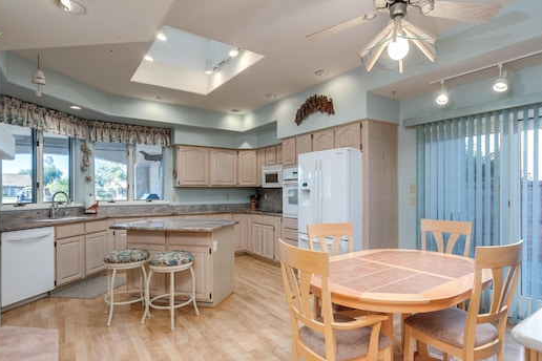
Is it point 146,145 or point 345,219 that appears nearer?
point 345,219

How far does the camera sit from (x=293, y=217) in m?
4.49

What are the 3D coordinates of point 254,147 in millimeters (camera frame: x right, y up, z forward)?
(-313, 668, 6156)

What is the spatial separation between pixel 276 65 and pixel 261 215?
9.02ft

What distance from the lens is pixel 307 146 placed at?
431 centimetres

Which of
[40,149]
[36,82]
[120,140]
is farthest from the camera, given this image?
[120,140]

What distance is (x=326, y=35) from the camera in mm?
1979

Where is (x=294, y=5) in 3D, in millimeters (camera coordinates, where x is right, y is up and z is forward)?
(193, 1361, 2365)

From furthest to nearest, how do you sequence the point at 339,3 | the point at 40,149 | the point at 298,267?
the point at 40,149, the point at 339,3, the point at 298,267

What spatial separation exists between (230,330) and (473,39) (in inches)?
130

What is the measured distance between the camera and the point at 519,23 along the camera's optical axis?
86.7 inches

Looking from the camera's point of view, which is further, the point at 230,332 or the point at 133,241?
the point at 133,241

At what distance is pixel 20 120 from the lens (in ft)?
12.7

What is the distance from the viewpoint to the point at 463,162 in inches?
119

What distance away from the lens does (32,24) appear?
78.5 inches

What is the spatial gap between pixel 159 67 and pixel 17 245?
274 cm

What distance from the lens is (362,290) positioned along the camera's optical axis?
5.08 feet

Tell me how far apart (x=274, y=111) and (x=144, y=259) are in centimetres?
308

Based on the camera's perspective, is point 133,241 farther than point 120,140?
No

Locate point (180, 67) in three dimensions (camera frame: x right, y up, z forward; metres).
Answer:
(-1.31, 1.65, 4.52)

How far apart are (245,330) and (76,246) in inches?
107

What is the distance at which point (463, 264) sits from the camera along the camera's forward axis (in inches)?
78.6

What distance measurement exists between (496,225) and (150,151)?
5.33m
